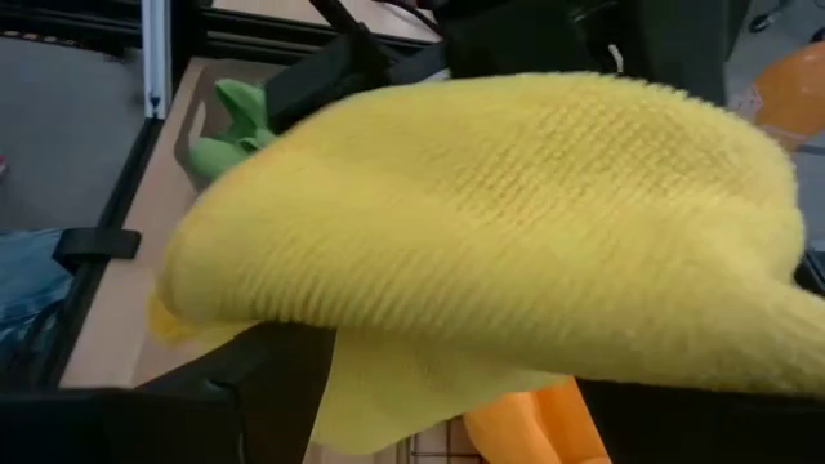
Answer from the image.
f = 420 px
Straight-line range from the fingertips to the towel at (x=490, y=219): 4.6 cm.
